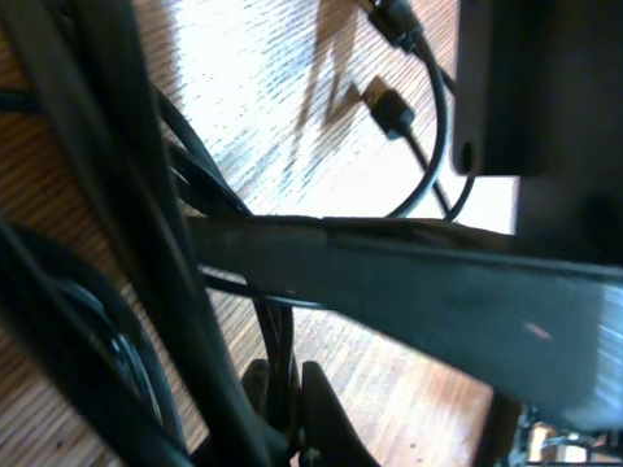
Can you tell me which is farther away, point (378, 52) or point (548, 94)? Point (378, 52) is more distant.
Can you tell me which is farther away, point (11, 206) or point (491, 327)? Point (11, 206) is more distant.
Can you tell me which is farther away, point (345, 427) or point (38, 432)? Point (38, 432) is more distant.
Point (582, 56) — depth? Approximately 6.7 cm.
